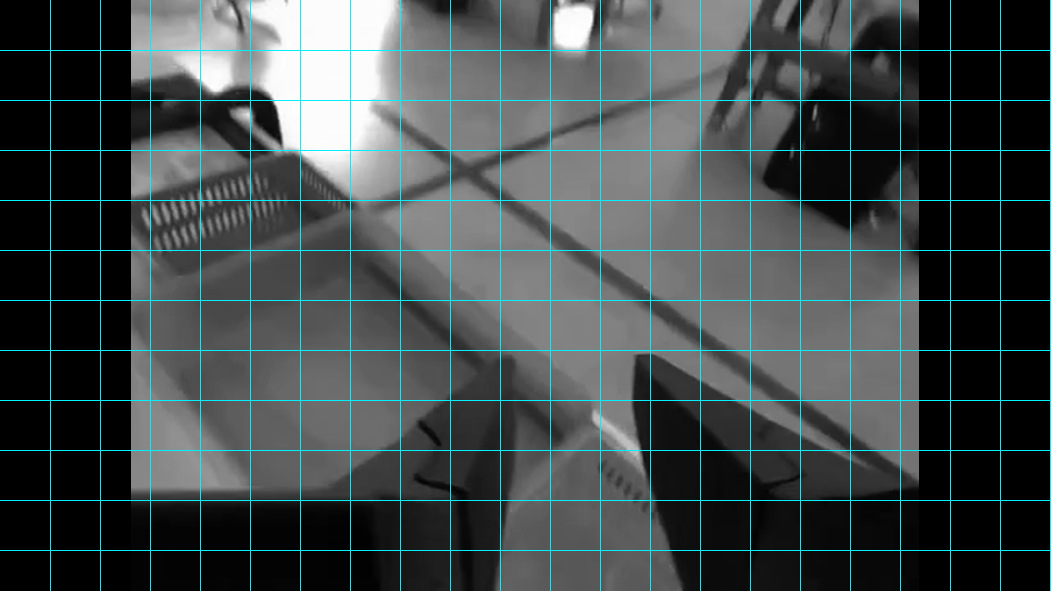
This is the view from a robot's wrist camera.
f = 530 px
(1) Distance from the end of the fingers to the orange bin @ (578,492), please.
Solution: 10.9 inches.
